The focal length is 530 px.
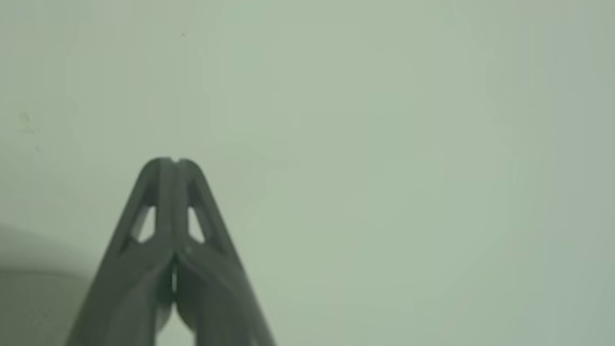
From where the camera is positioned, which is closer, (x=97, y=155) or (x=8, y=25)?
(x=8, y=25)

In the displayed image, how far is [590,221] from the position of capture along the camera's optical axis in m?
0.709

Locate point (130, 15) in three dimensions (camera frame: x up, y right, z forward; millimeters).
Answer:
(179, -195, 565)

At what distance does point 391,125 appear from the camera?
2.260 feet

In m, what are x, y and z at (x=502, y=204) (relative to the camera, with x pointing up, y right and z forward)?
(-0.038, 0.227, 0.709)

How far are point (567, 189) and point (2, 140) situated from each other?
0.689 meters

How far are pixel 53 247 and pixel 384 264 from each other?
469mm

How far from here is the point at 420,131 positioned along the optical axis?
2.253ft

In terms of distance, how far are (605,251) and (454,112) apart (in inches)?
10.00

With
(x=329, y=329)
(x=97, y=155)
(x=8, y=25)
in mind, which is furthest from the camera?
(x=329, y=329)

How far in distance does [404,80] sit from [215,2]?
0.240 metres

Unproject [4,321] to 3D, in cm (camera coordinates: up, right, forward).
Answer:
(-21.6, -42.2, 67.4)

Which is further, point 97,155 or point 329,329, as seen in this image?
point 329,329

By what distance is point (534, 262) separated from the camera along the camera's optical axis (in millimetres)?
742

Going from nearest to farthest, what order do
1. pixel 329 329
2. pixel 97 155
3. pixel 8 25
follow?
pixel 8 25, pixel 97 155, pixel 329 329

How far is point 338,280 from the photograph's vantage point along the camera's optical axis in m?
0.765

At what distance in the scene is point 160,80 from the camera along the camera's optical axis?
0.613 metres

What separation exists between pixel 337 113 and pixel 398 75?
81mm

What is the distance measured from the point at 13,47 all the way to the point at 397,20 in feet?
1.453

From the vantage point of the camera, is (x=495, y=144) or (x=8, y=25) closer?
(x=8, y=25)

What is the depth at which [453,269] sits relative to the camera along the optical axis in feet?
2.499

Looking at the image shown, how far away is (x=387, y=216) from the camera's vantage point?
717mm

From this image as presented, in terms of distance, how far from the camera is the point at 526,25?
2.076 ft
